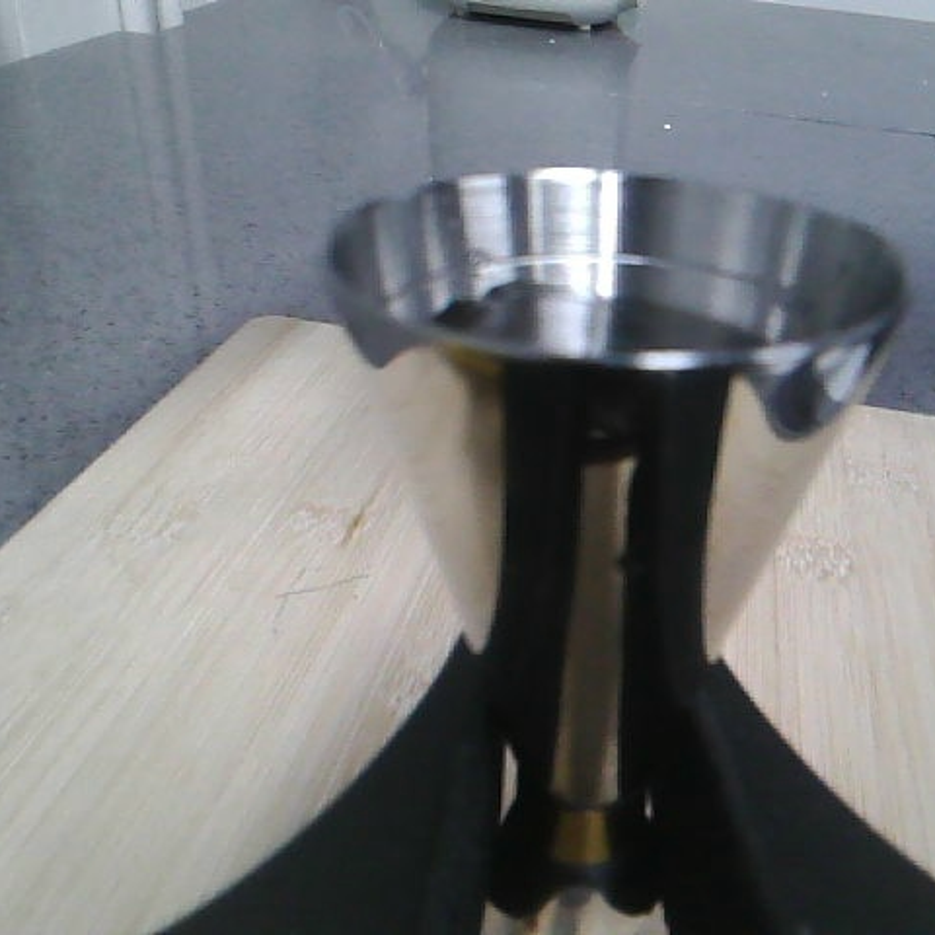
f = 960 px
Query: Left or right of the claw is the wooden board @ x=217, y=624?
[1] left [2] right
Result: [1]
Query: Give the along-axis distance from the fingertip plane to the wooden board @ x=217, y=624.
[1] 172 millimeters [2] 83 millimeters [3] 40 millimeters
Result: [2]
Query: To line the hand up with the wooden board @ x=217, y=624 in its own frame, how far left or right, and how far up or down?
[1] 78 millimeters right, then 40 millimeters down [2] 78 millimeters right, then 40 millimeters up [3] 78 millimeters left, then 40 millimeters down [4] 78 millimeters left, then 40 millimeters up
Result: [3]
